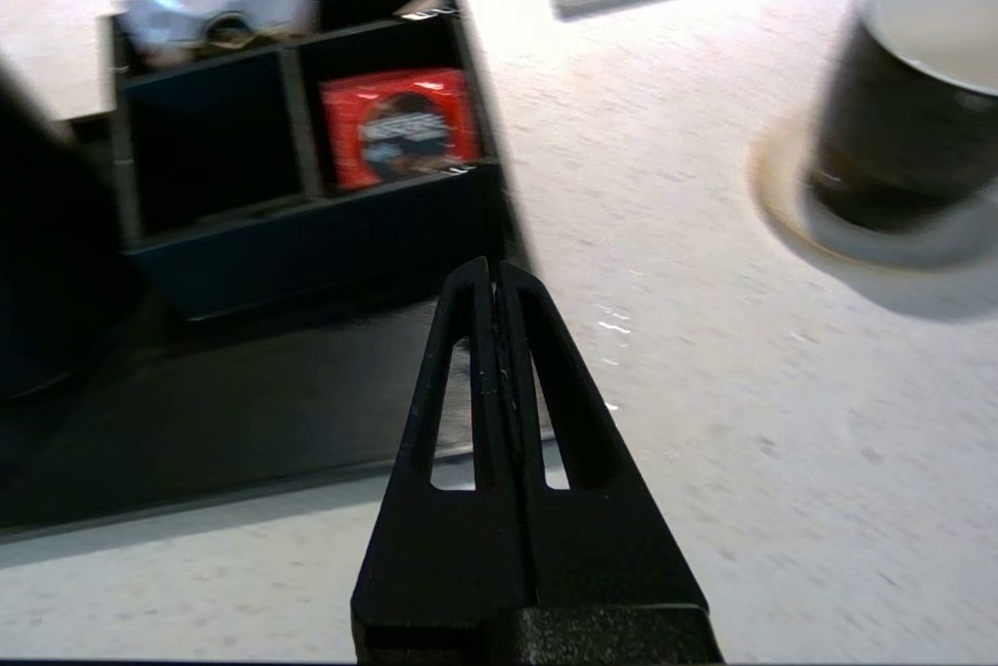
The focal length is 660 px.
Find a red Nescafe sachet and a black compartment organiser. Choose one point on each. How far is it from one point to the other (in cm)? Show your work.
Red Nescafe sachet: at (400, 122), depth ≈ 31.1 cm
Black compartment organiser: at (245, 234), depth ≈ 27.7 cm
Difference in the image plane ≈ 8.5 cm
Depth difference = 31.1 - 27.7 = 3.4 cm
Total distance = √(difference in the image plane² + depth difference²) = √(8.5² + 3.4²) = 9.2 cm
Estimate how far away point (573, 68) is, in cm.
39.1
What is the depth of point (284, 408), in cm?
30.1
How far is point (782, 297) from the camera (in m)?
0.307
